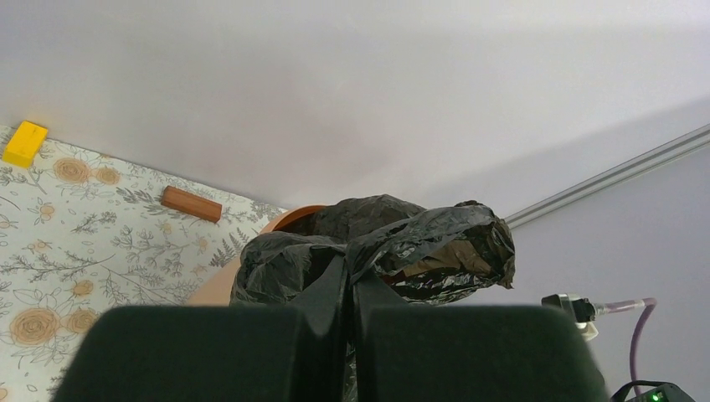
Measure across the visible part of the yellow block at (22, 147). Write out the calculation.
Physical size ≈ 5.6 cm
Endpoints: (13, 164), (35, 124)
Size in pixels = √((35 − 13)² + (164 − 124)²) = 46 px
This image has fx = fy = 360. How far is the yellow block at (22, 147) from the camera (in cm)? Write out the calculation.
Depth = focal length × physical size ÷ size in pixels = 360 × 5.6 ÷ 46 = 43.8 cm
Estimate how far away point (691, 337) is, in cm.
69.1
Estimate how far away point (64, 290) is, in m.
0.411
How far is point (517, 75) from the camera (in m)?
0.511
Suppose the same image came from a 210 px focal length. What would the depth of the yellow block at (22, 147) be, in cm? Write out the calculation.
Depth = focal length × physical size ÷ size in pixels = 210 × 5.6 ÷ 46 = 25.6 cm
